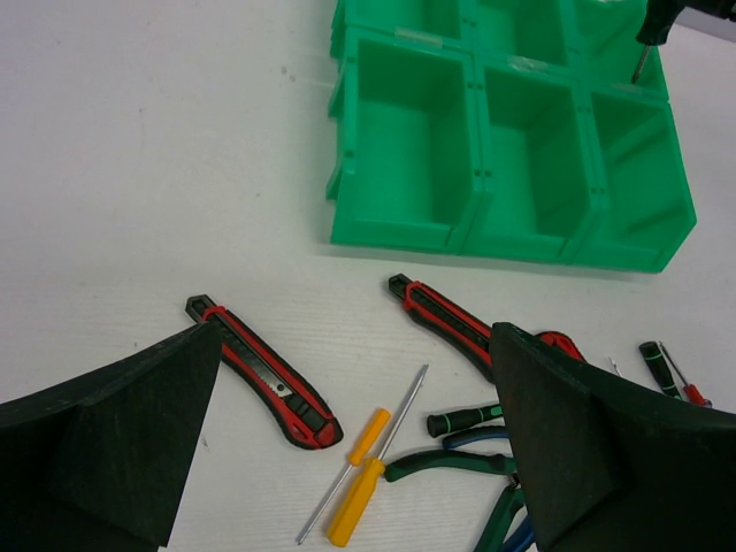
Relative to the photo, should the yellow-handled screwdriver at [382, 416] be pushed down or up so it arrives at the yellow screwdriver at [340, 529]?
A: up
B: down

B

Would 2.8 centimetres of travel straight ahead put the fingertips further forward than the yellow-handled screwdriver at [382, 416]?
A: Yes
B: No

B

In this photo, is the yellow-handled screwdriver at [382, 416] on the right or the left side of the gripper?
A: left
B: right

B

